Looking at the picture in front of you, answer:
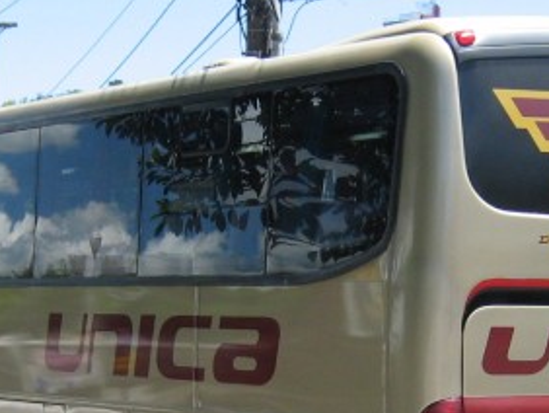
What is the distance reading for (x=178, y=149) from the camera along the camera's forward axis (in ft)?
34.8

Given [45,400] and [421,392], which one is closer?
[421,392]

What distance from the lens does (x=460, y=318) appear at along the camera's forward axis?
8.43 metres

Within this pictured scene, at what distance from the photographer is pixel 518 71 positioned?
8787mm

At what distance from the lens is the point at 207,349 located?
10.0 m

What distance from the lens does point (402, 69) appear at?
8.74 meters

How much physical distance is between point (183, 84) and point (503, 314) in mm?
3033

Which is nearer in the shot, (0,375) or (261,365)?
(261,365)

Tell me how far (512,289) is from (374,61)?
143cm

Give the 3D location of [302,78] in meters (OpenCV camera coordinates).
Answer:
(0.16, -0.72, 9.48)

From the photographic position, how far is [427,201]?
27.8 feet

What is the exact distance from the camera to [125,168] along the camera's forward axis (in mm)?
11154

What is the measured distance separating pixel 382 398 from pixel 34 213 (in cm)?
435

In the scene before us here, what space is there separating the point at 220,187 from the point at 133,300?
1.18 metres

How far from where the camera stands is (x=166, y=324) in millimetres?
10455

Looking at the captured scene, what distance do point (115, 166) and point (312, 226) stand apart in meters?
2.40

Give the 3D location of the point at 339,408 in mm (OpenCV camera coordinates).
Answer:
(349, 1077, 8857)

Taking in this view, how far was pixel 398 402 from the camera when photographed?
8.47 m

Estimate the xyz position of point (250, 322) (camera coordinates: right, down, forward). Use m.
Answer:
(-0.14, 0.67, 9.63)

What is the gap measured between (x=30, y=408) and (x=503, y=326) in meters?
4.72

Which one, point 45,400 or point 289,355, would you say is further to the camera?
point 45,400
